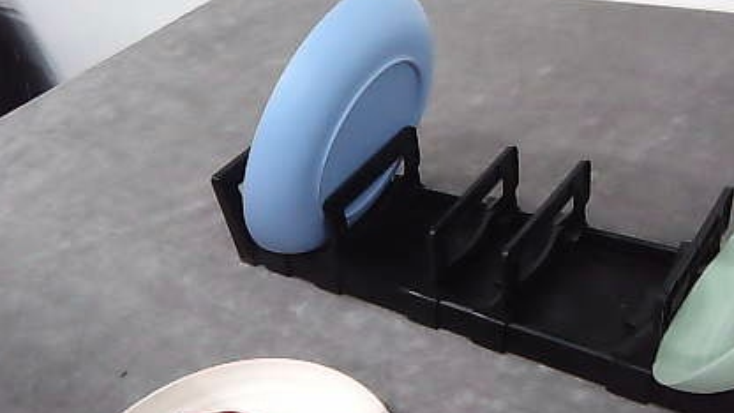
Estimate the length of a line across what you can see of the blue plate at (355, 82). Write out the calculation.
Real size ≈ 18.2 cm
Opposite edges: (247, 226), (419, 6)
Apparent size = √((419 - 247)² + (226 - 6)²) = 279 px
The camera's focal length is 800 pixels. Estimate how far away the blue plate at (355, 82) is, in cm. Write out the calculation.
Distance from the camera = focal length · real size / apparent size = 800 · 18.2 / 279 = 52.2 cm
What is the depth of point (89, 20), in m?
1.52
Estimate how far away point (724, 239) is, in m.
0.53
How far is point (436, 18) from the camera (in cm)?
90.1
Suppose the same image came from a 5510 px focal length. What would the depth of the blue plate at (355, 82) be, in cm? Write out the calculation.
Distance from the camera = focal length · real size / apparent size = 5510 · 18.2 / 279 = 359.4 cm
